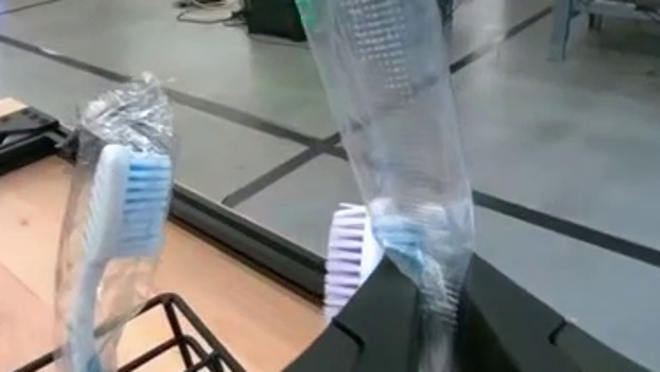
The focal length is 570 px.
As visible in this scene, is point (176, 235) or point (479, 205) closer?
point (176, 235)

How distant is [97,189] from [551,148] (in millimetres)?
2186

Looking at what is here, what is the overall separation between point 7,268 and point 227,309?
0.17 meters

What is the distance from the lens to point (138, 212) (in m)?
0.14

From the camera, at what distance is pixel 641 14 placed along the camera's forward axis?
8.604 ft

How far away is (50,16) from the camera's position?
437.5 cm

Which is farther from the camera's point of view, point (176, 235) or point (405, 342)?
point (176, 235)

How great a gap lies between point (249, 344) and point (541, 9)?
3789 mm

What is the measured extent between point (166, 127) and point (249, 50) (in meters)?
3.36

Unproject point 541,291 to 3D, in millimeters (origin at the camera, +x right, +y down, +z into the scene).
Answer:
(571, 285, 1499)

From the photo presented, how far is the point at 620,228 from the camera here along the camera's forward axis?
1680mm

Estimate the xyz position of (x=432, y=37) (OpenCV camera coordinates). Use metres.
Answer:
(0.017, -0.025, 0.095)

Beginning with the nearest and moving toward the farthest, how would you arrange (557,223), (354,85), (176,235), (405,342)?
1. (405,342)
2. (354,85)
3. (176,235)
4. (557,223)

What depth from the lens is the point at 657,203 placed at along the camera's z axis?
176.1 centimetres

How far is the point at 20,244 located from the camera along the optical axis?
43.7cm

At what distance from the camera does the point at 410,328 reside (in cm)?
7.3

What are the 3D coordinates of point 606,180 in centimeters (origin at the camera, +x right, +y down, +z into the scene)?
(95.9, -1.8, 189.7)

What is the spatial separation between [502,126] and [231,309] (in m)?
2.13

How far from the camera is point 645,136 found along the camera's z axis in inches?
83.54

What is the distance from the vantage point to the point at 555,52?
287.6 cm

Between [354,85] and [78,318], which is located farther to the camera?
[78,318]

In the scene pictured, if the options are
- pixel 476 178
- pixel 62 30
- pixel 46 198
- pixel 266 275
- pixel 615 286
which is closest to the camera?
pixel 266 275

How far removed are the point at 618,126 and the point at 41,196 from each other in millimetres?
2234
